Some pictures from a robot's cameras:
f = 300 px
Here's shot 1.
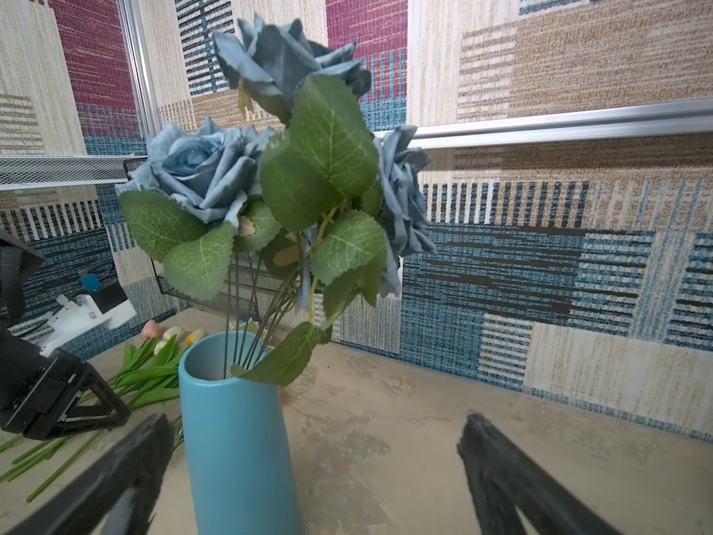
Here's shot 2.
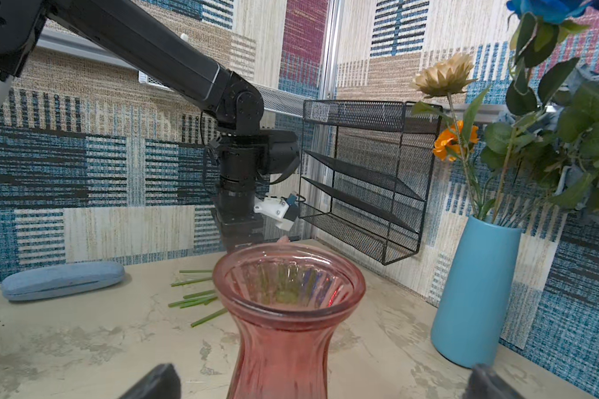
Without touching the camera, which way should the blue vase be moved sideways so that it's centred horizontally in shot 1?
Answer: Right.
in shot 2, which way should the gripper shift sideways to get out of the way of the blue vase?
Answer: Left.
